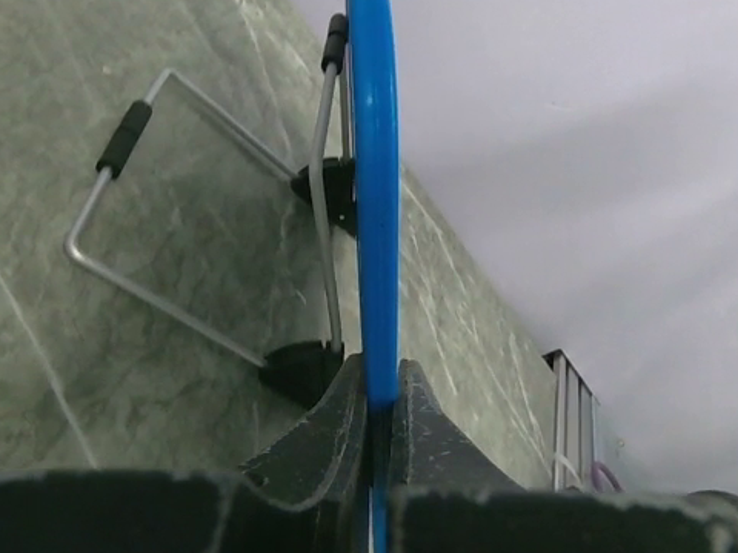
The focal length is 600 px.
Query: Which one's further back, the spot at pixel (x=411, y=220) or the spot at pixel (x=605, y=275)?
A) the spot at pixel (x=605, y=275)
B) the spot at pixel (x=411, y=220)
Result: A) the spot at pixel (x=605, y=275)
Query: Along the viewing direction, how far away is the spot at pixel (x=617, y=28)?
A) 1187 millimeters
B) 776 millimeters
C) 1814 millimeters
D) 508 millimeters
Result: D) 508 millimeters
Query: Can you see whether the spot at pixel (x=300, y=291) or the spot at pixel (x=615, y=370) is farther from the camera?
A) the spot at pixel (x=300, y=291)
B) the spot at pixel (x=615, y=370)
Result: B) the spot at pixel (x=615, y=370)
